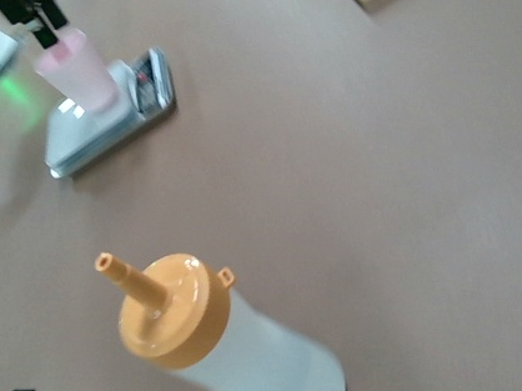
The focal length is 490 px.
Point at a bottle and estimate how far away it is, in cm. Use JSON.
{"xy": [189, 324], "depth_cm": 20.9}
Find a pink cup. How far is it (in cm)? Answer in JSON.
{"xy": [71, 65], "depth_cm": 58.2}
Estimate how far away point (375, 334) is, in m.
0.324
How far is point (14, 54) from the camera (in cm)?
114.1
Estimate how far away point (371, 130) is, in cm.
42.2
